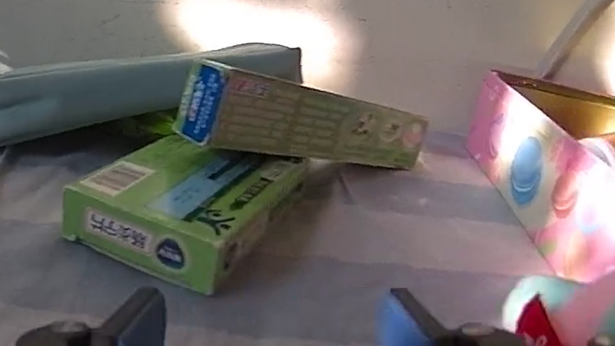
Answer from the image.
depth of the barcode located at <123, 174>	28 cm.
camera-to-green box located at <228, 107> distance	30 cm.
the green box located at <228, 107>_width	4 cm.
3D dist the barcode located at <123, 174> to the green box located at <228, 107>	6 cm.
